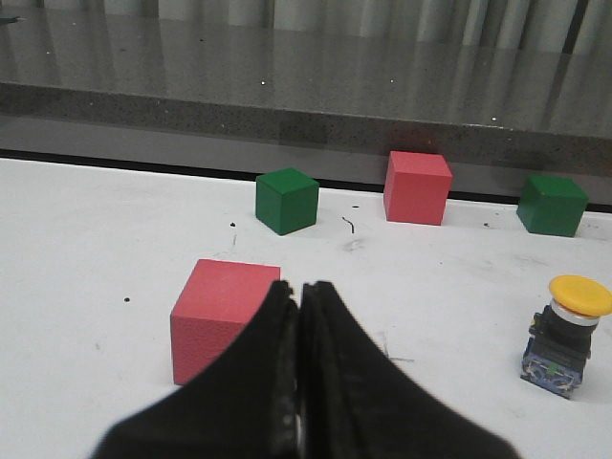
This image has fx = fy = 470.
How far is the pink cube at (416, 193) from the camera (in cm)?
53.8
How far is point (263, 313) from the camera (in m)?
0.100
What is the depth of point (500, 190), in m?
0.571
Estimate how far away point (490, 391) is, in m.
0.320
